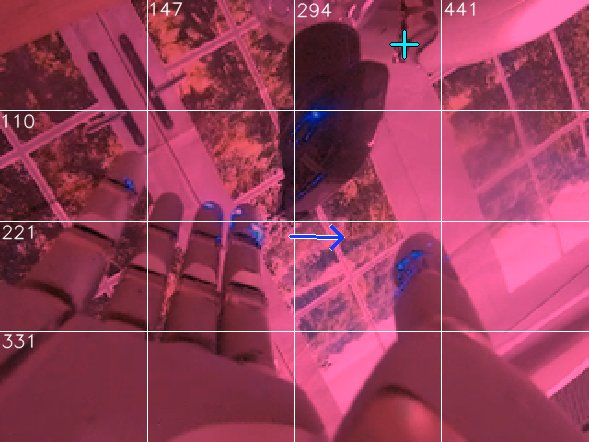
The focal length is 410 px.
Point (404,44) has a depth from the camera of 22.3 centimeters.
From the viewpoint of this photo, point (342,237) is 66.8 centimeters away.
